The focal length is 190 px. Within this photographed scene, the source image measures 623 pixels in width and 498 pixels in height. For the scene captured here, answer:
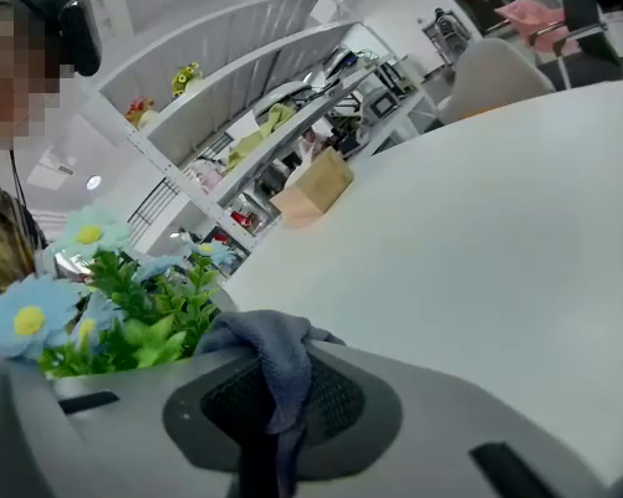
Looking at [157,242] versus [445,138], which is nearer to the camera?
[445,138]

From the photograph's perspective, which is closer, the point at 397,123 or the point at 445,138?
the point at 445,138

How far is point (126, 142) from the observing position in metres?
4.111

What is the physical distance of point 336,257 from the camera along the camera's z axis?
0.765 ft

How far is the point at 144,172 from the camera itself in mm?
4817

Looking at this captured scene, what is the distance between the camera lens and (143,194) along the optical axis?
493.9cm

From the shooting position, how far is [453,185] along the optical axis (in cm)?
16.4

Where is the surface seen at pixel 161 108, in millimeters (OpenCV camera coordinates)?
(-1032, -1011, 887)

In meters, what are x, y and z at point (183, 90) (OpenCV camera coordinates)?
(-0.600, -0.790, 0.622)

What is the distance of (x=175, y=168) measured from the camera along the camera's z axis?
0.601 metres

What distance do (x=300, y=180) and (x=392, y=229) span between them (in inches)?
8.04

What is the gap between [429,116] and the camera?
4.821 feet

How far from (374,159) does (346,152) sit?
2.553 feet

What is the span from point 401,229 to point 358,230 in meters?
0.063

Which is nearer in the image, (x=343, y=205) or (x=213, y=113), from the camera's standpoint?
(x=343, y=205)

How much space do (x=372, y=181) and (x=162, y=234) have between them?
764.1 centimetres

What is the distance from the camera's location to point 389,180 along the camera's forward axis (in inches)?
10.52

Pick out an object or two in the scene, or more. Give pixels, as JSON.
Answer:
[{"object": "grey-blue cloth", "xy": [271, 353]}, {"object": "leaves", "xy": [132, 309]}]
